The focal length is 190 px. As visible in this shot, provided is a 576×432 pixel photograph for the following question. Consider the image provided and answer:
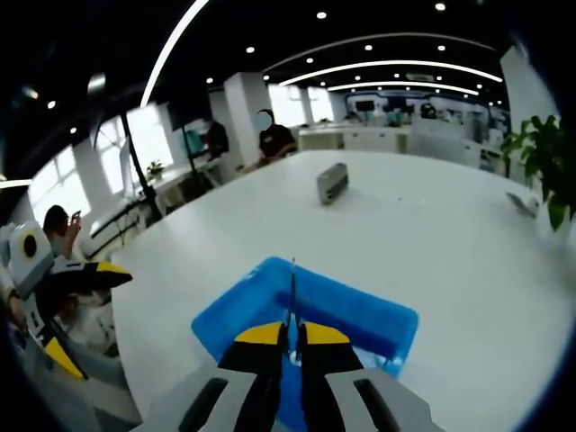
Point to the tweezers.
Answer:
(293,284)

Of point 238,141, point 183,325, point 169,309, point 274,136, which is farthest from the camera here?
point 238,141

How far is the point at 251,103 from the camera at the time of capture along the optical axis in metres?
3.110

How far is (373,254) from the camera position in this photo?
0.261 m

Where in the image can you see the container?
(361, 315)

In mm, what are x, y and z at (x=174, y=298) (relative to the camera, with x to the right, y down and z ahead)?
(-186, 109, 251)

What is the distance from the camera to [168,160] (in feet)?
10.294

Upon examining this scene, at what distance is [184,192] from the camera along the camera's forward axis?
2.285 meters

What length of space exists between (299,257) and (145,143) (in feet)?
13.482

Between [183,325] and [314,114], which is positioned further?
[314,114]

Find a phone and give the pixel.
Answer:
(522,202)

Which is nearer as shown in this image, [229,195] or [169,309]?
[169,309]

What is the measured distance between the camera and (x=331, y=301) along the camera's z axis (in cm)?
17.4

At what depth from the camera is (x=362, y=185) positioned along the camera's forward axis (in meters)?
0.490

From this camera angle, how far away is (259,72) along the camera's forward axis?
2961 millimetres

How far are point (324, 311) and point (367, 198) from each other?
1.044ft

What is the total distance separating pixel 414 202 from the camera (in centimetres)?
36.2

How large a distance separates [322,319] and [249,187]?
1.848ft

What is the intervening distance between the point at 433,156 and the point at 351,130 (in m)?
1.452

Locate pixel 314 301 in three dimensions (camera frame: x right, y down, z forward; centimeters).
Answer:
(2.6, 7.6, 19.2)
